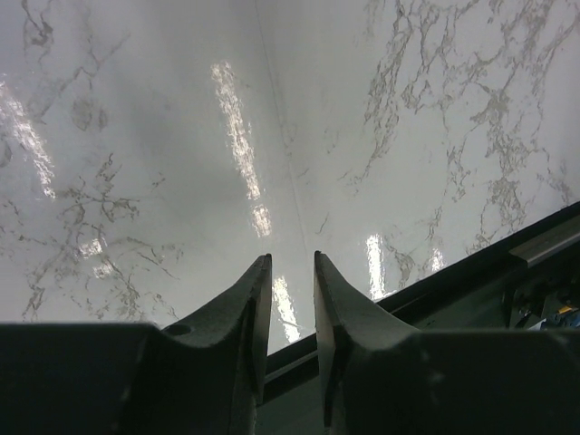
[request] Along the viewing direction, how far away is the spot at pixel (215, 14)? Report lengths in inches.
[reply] The range from the camera to the spot at pixel (215, 14) is 5.7 in.
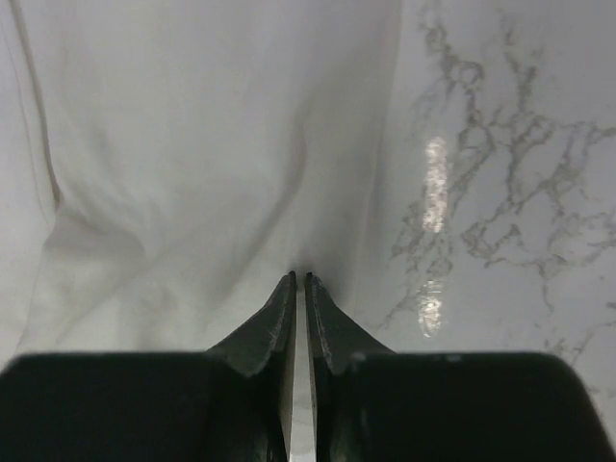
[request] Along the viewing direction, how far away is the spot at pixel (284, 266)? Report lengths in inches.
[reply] The range from the camera to the spot at pixel (284, 266) is 6.0 in.
